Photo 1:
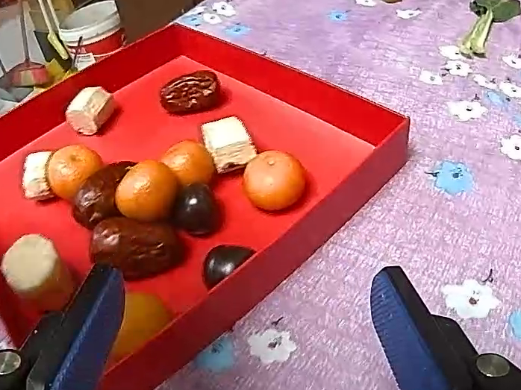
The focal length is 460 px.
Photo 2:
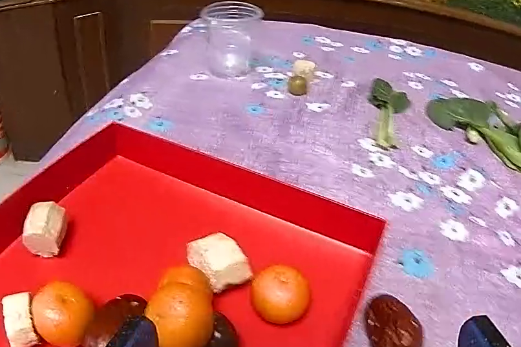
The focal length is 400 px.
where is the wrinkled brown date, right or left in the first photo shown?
Left
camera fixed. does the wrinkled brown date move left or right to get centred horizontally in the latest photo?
Left
